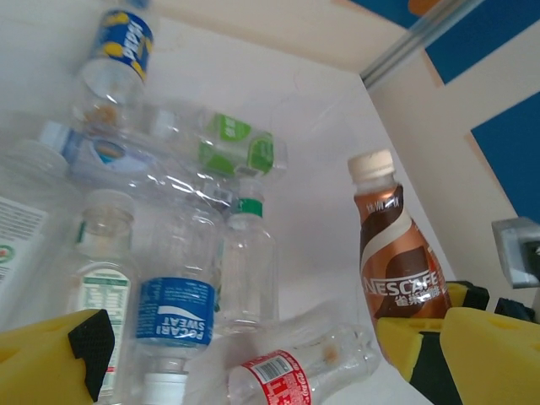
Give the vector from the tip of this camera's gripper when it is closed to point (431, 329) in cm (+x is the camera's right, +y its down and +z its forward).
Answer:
(10.3, 4.8, 12.0)

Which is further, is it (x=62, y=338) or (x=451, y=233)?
(x=451, y=233)

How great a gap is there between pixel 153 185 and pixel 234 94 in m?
0.223

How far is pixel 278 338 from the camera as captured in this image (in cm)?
35.9

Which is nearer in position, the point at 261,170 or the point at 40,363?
the point at 40,363

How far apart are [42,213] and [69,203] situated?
0.070 ft

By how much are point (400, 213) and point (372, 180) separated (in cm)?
3.1

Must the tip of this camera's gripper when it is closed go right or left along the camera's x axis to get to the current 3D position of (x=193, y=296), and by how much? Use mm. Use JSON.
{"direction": "left", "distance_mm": 62}

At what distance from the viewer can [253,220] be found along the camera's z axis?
348mm

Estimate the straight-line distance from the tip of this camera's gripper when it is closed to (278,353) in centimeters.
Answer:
23.7

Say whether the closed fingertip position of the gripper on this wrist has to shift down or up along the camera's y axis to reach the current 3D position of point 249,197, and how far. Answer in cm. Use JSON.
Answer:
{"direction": "up", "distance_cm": 4.0}

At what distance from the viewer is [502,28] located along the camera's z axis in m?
0.613

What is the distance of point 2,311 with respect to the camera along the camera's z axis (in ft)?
0.658

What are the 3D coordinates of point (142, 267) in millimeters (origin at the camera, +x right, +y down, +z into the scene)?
(-109, 56, 281)

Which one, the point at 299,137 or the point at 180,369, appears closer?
the point at 180,369

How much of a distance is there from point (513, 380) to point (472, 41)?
2.522ft

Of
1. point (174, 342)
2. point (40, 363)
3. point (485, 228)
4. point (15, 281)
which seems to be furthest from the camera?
point (485, 228)

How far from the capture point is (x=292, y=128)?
0.534 meters

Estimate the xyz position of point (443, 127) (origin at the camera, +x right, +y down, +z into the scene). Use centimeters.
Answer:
(37.0, -15.9, 70.6)

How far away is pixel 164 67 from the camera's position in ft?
1.406

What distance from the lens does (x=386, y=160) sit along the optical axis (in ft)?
0.765

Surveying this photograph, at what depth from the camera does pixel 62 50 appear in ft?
1.155

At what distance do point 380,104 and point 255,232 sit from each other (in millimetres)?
617

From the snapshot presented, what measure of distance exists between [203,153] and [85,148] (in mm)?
116

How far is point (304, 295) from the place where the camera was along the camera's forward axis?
0.405 meters

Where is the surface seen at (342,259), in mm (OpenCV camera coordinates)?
(102, 82, 473)

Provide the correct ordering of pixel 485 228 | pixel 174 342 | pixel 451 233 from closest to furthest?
pixel 174 342, pixel 485 228, pixel 451 233
